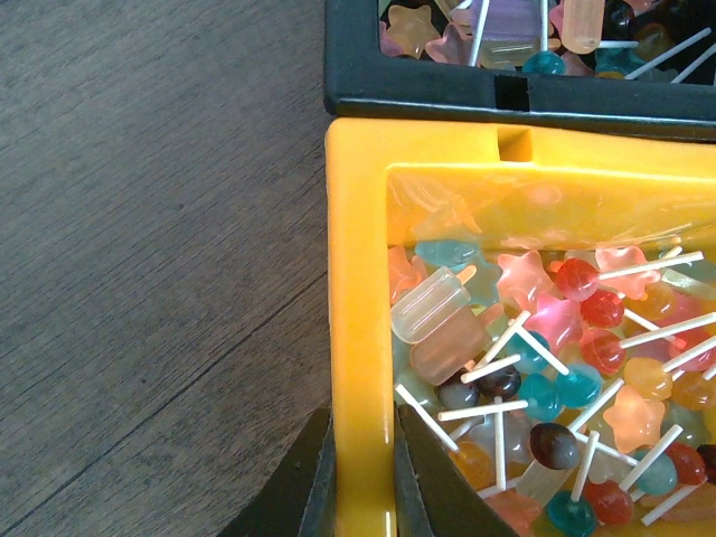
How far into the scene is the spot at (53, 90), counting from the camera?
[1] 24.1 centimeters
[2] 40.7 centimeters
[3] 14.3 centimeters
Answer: [3]
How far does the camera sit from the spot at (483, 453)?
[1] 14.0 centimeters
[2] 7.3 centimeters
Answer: [1]
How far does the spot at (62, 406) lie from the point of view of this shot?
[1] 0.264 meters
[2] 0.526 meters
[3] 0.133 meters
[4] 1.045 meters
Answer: [3]
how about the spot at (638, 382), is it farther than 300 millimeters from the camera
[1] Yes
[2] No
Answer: [2]
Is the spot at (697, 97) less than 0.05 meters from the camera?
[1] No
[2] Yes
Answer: [1]
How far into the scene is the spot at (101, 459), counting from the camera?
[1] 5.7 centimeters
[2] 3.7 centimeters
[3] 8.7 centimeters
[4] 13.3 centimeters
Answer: [4]
